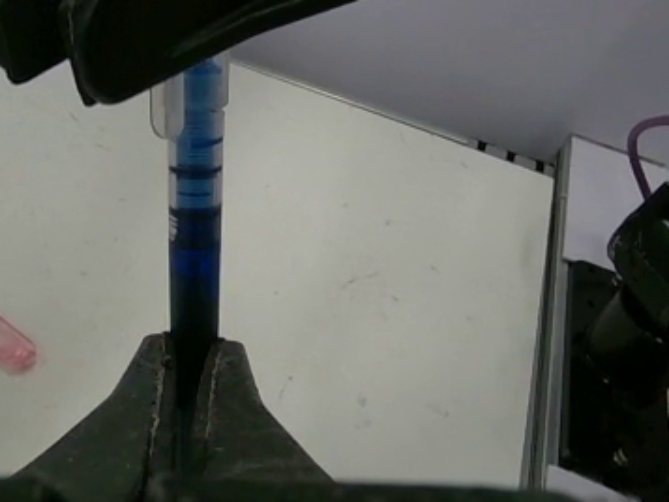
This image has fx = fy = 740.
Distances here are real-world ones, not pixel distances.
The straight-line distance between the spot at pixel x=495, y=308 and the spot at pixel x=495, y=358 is 2.0 in.
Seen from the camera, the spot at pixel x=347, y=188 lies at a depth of 25.0 in.
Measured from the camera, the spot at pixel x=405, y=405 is 19.2 in away.
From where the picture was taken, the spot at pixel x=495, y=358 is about 21.3 in away.
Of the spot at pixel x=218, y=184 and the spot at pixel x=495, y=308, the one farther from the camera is the spot at pixel x=495, y=308.
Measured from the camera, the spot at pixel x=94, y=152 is 22.9 in away.
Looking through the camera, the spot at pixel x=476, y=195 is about 26.6 in away.
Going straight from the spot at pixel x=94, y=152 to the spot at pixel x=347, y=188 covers 8.4 in.
